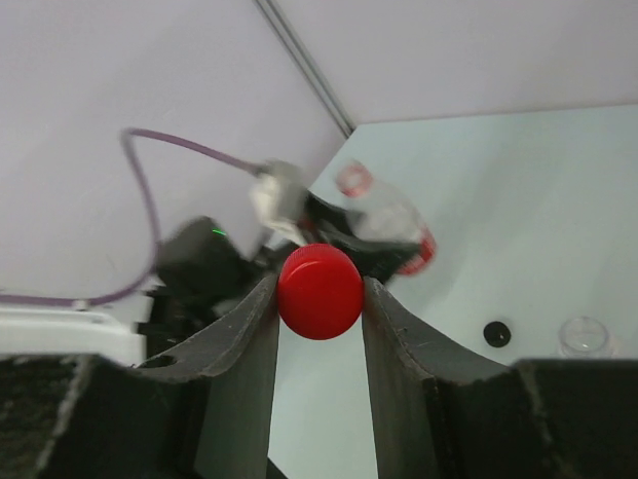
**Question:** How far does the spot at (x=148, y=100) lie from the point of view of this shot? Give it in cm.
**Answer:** 76.2 centimeters

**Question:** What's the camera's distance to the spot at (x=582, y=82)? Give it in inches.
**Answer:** 24.4 inches

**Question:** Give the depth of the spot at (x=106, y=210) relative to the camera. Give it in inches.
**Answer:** 29.5 inches

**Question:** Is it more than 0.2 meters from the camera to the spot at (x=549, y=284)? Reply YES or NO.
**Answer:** YES

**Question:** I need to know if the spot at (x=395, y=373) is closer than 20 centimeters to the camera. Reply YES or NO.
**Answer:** YES

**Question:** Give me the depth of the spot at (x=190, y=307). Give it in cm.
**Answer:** 37.3 centimeters

